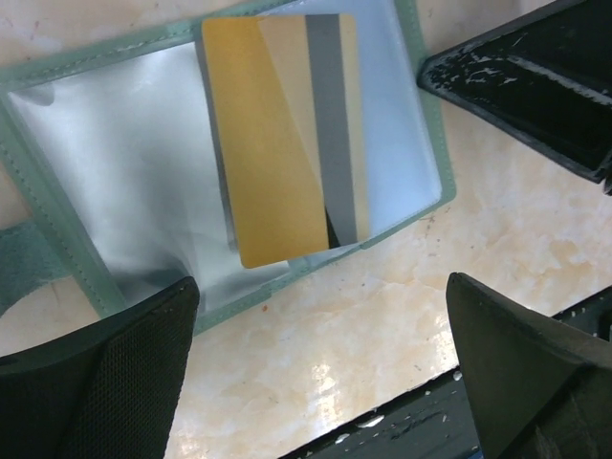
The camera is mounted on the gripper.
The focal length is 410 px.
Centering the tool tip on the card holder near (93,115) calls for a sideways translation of 7 cm left.
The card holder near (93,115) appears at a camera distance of 13 cm.
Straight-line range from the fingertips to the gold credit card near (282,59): 8 cm.
